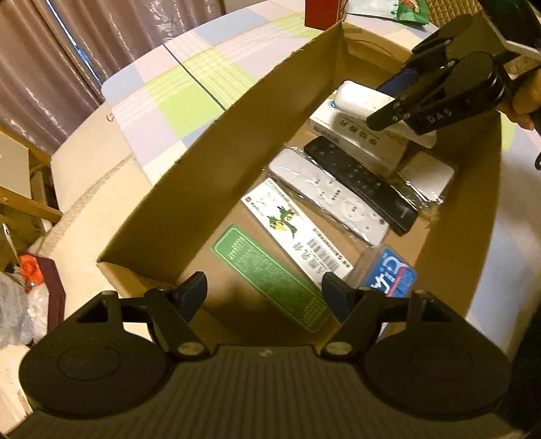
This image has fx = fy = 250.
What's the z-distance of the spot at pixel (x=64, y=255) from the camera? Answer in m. 0.567 m
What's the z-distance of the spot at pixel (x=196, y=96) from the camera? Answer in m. 0.346 m
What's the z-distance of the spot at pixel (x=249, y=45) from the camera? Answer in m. 0.387 m
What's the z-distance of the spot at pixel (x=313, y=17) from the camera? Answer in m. 0.379 m
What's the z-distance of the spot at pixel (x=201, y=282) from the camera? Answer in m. 0.131 m
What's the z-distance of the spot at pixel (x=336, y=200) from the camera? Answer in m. 0.259 m
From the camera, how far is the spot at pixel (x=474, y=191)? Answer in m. 0.178 m
